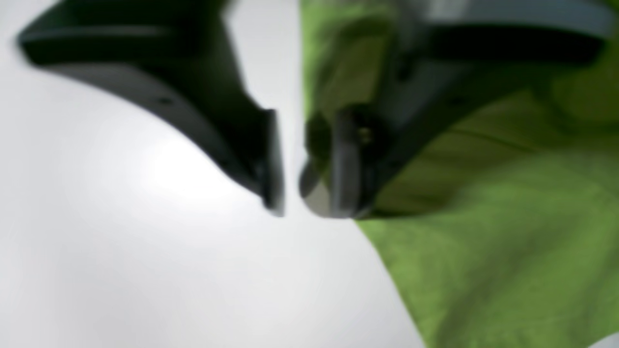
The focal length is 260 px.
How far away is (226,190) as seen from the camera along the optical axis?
128 millimetres

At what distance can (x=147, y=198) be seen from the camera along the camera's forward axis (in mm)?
138

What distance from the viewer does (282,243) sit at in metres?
0.12

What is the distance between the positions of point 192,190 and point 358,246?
3.43 inches

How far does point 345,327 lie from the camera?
112 mm

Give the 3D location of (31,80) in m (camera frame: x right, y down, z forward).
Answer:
(-0.180, -0.061, 0.164)

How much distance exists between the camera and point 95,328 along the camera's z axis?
14.2 cm

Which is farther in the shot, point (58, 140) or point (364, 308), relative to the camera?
point (58, 140)

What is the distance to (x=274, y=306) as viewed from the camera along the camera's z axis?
4.72 inches

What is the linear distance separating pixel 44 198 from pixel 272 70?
0.16 m

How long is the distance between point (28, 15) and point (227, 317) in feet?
0.79

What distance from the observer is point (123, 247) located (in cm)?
14.0

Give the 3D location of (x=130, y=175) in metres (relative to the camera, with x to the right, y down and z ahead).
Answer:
(-0.097, 0.001, 0.141)

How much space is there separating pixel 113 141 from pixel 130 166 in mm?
18

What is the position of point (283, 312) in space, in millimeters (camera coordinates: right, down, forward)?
(-12, 63, 119)

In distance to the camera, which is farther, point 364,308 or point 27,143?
point 27,143

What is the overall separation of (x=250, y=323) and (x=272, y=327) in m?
0.01

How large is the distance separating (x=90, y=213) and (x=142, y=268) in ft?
0.15

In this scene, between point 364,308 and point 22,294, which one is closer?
point 364,308

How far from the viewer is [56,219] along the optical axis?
0.498ft

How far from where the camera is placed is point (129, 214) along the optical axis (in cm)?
14.0
